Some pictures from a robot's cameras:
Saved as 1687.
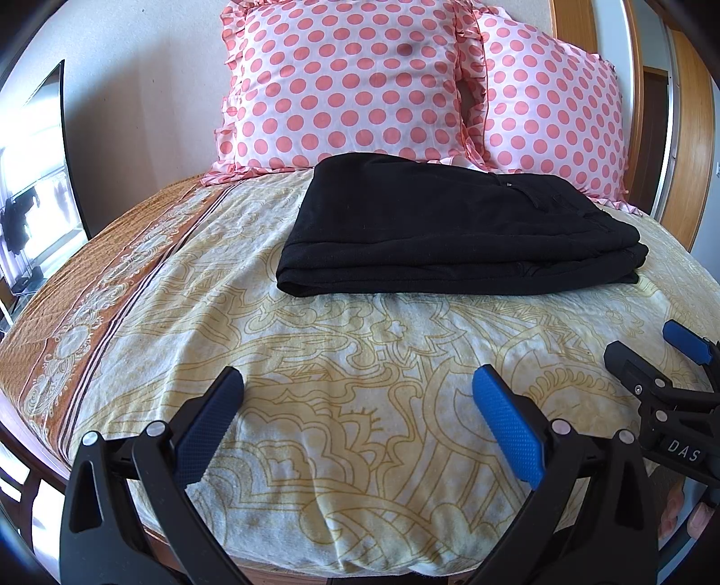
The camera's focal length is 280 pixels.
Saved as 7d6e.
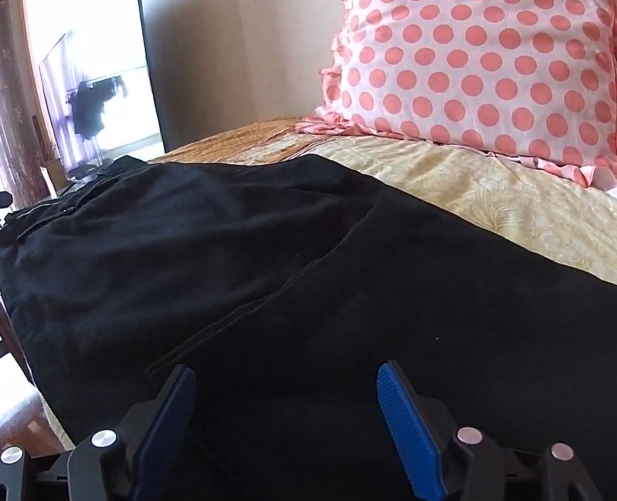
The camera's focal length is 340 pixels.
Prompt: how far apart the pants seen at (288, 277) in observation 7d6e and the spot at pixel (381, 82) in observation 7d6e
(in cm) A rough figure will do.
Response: roughly 37 centimetres

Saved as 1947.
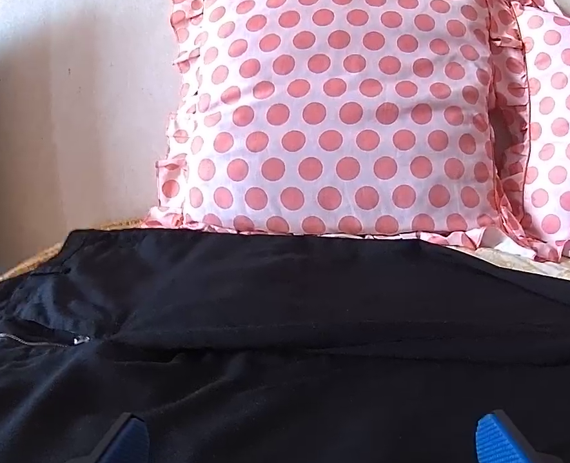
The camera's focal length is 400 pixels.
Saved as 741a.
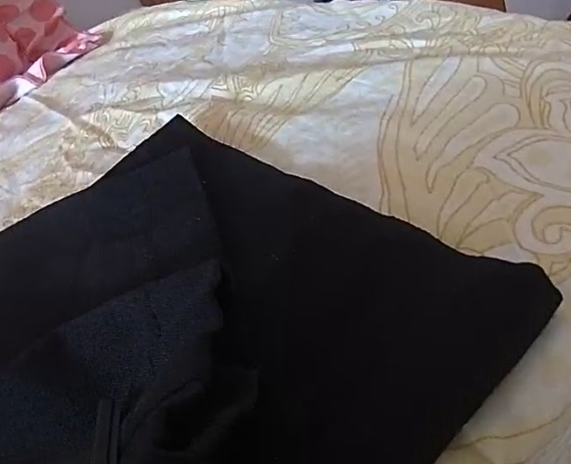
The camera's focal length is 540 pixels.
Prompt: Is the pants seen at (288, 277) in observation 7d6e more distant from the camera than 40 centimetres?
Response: no

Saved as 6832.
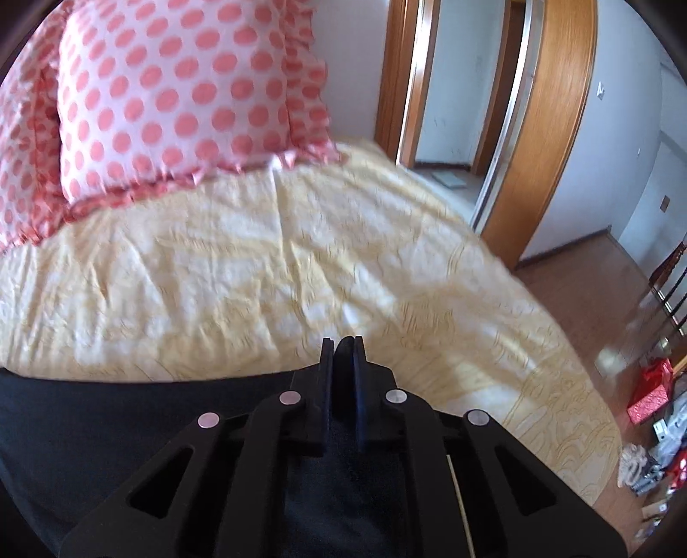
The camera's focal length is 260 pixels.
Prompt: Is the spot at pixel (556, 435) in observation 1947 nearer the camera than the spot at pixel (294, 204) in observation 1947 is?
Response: yes

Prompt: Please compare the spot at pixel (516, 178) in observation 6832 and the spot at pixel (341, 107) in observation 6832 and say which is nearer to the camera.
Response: The spot at pixel (341, 107) in observation 6832, by the look of it.

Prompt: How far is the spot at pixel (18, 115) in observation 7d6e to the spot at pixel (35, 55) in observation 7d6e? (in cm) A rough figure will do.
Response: About 53 centimetres.

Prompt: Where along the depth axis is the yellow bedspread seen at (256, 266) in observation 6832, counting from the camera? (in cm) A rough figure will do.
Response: About 18 centimetres.

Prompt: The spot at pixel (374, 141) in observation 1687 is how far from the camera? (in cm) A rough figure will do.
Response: Roughly 40 centimetres from the viewpoint.

